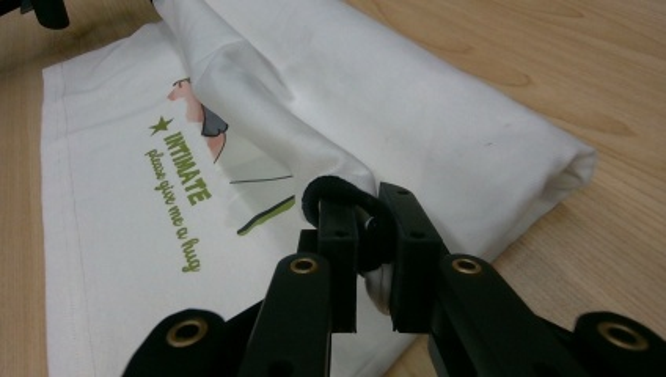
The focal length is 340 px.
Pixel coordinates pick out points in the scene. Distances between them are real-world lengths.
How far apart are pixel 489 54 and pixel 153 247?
8.34 inches

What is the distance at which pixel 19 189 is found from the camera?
0.730ft

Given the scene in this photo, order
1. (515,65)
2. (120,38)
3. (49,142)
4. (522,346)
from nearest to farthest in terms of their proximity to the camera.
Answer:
(522,346) < (515,65) < (49,142) < (120,38)

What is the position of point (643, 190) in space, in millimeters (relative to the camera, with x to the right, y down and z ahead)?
(123, 1, 135)

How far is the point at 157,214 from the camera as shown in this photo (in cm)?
18.2

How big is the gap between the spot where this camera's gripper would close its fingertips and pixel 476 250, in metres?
0.039

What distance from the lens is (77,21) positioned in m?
0.367

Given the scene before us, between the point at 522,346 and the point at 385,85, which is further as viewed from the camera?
the point at 385,85

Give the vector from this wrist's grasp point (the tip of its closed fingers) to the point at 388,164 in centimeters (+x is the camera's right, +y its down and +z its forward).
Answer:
(1.6, -1.7, 3.6)

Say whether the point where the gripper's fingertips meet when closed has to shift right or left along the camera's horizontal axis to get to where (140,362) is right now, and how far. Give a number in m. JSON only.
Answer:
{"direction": "left", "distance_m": 0.037}

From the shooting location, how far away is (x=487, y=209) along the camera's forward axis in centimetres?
10.9

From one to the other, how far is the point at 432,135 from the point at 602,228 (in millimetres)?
73

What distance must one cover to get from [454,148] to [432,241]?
0.238 ft

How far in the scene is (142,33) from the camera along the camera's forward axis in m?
0.299

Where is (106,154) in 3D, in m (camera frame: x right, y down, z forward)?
(-0.148, -0.022, 0.222)

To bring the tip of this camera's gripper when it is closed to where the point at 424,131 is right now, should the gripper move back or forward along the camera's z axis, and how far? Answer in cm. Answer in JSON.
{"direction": "forward", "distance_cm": 3.7}

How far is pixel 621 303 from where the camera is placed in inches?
4.54

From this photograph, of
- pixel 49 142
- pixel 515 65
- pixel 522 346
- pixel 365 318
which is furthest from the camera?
pixel 49 142

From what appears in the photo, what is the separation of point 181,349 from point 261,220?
11.2 cm

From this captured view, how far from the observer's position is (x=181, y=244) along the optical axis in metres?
0.167

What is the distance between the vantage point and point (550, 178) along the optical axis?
0.352ft

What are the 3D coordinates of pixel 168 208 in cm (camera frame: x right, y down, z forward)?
(-8.8, 1.1, 18.3)

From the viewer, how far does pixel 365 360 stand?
4.57 inches

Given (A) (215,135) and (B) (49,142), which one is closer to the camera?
(A) (215,135)

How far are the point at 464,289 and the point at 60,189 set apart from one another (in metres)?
0.247

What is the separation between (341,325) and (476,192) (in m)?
0.069

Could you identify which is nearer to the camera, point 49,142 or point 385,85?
point 385,85
